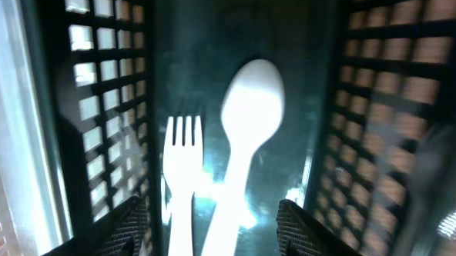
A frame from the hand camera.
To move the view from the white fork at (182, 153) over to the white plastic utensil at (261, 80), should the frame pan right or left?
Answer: right
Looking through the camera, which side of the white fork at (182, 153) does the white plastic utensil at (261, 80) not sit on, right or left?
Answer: left
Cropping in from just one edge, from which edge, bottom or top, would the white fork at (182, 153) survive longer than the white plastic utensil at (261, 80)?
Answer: top
